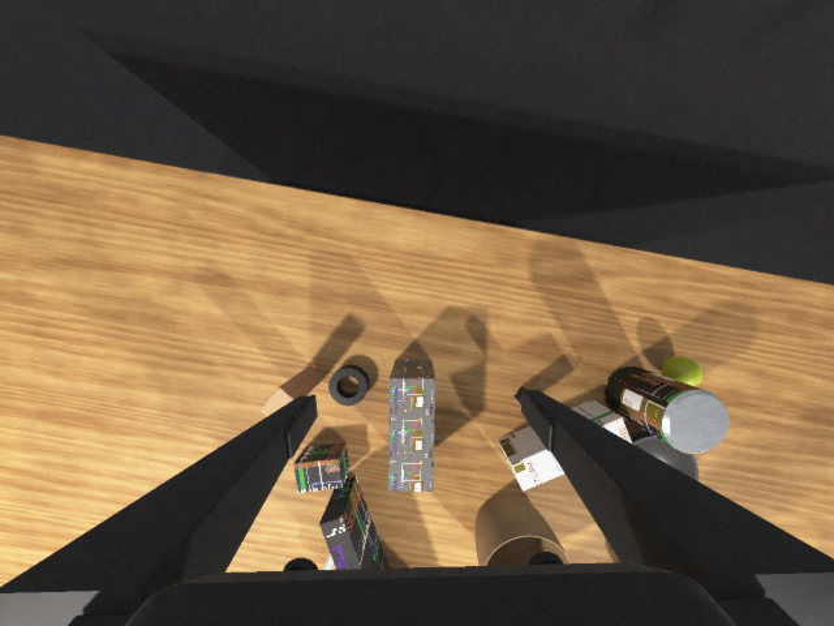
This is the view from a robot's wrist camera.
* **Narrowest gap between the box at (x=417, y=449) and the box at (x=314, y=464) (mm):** 70 millimetres
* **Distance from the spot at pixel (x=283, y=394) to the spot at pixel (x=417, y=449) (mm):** 169 millimetres
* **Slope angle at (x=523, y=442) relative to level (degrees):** 90°
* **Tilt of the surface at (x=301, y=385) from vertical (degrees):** 0°
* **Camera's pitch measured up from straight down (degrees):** 4°
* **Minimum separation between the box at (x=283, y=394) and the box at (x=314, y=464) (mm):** 74 millimetres
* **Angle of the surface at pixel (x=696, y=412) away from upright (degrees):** 90°
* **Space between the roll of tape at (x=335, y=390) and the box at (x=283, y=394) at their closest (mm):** 13 millimetres
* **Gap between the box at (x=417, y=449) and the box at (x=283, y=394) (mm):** 105 millimetres
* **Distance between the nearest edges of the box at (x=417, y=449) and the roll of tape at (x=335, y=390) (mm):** 38 millimetres
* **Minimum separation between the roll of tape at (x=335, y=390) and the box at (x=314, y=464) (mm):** 63 millimetres
